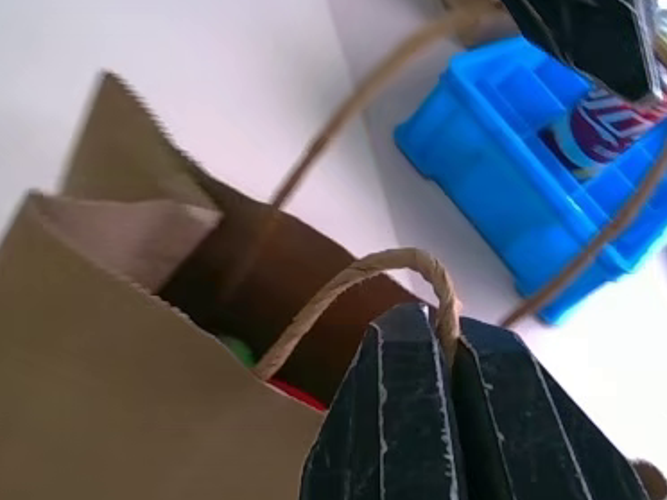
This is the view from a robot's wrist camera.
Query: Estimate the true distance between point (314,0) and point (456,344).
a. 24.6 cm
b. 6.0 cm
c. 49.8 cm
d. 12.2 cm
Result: c. 49.8 cm
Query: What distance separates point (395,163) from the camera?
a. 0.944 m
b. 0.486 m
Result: b. 0.486 m
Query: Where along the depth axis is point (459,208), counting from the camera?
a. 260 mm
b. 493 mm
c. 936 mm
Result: b. 493 mm
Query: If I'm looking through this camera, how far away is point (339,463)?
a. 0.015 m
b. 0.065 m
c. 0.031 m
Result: b. 0.065 m
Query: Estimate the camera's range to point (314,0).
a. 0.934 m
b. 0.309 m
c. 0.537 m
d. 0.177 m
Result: c. 0.537 m
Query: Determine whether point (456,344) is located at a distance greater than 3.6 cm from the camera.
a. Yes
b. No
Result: a. Yes
